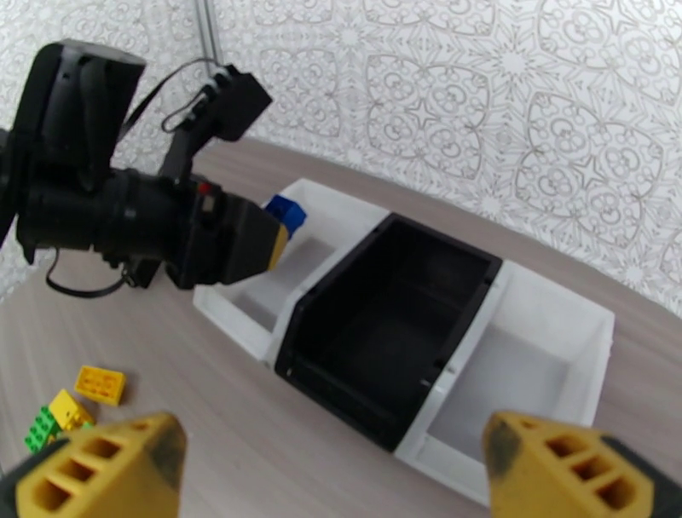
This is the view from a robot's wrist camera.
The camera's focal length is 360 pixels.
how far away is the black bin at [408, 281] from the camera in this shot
374 mm
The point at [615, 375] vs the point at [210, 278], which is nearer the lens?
the point at [210, 278]
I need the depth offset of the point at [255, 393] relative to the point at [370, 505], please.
80 mm
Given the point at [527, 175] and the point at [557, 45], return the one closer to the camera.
the point at [557, 45]
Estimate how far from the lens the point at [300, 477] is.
243 mm
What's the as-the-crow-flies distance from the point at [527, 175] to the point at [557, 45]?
185 mm
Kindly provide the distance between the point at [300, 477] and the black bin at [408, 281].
226 mm
